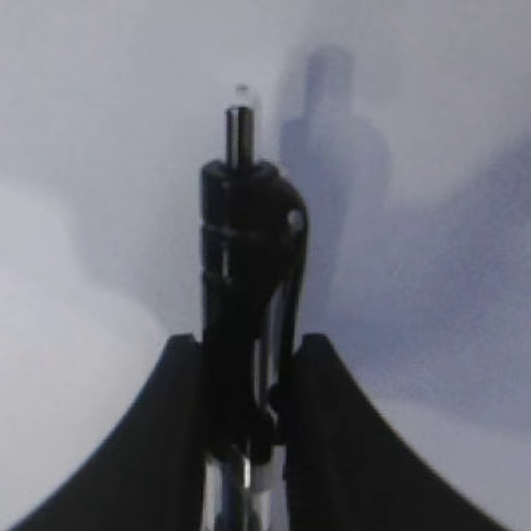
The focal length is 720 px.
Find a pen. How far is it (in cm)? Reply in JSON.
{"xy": [252, 209], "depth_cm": 10.4}
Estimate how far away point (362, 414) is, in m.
0.090
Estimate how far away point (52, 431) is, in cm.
14.5
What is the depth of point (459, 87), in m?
0.111
